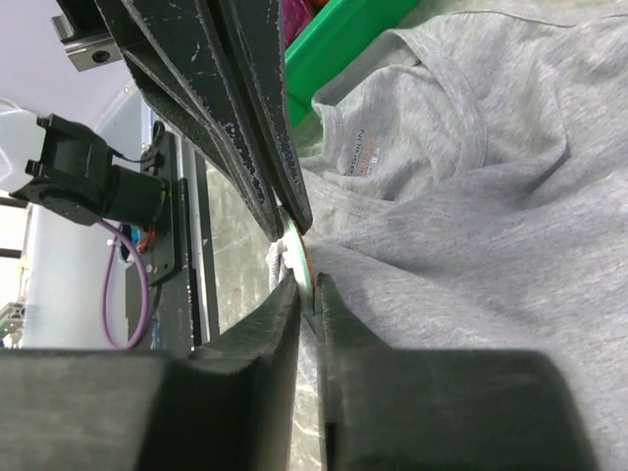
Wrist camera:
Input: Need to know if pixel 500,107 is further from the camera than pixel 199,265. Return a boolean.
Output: False
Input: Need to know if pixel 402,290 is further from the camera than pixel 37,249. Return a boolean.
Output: False
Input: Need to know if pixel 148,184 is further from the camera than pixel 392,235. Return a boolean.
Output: True
